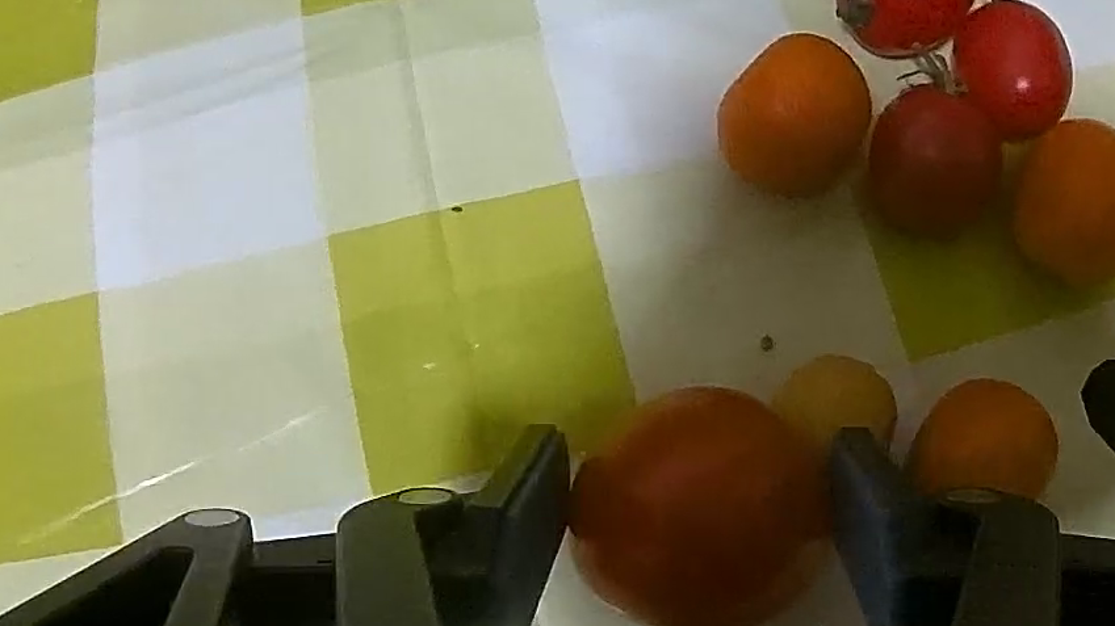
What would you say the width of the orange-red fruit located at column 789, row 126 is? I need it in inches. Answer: I'd put it at 1.3 in.
